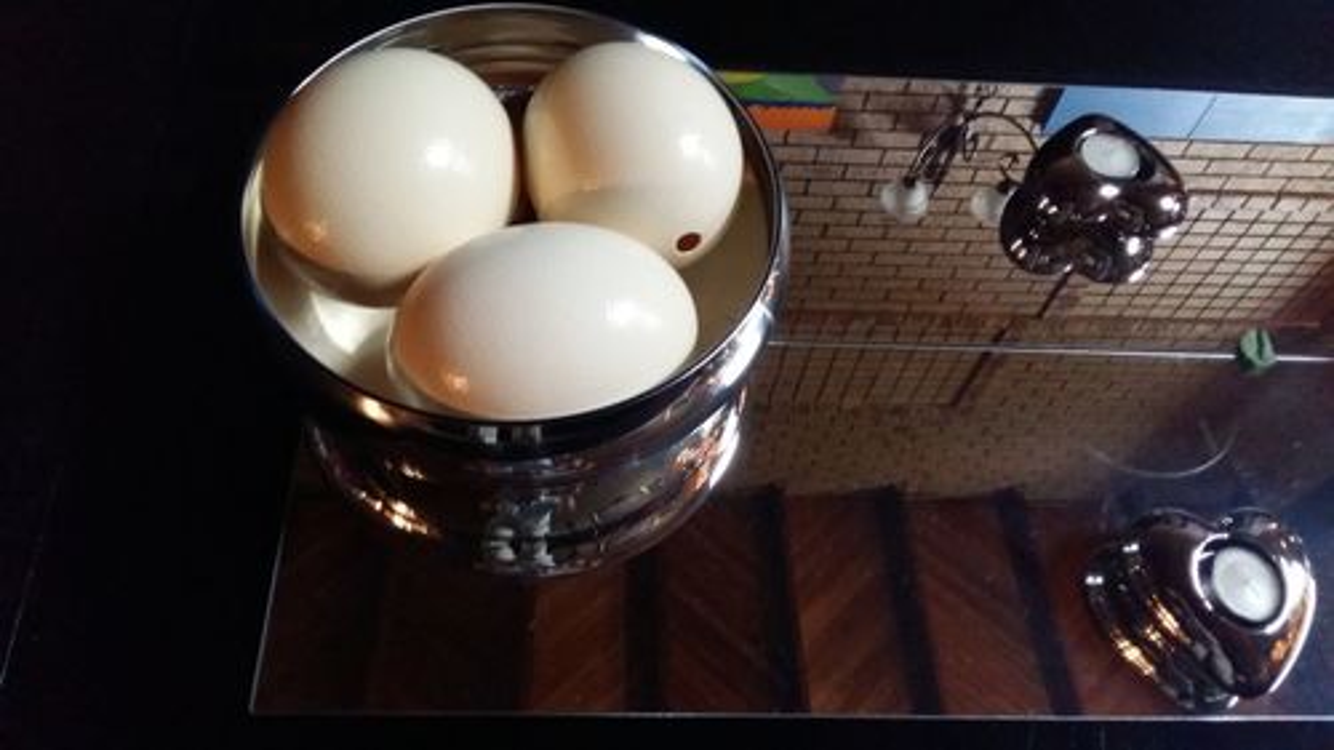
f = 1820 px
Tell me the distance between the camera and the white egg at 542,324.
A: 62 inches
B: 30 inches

B

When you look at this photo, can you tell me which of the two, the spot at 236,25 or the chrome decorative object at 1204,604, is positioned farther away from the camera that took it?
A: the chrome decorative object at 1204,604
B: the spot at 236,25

B

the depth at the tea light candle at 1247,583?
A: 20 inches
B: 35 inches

B

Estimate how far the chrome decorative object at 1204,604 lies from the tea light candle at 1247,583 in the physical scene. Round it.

1 inch.

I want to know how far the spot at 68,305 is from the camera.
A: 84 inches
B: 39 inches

B

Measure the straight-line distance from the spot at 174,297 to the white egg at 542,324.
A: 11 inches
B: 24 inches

A

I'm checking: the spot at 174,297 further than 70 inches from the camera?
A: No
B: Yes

A

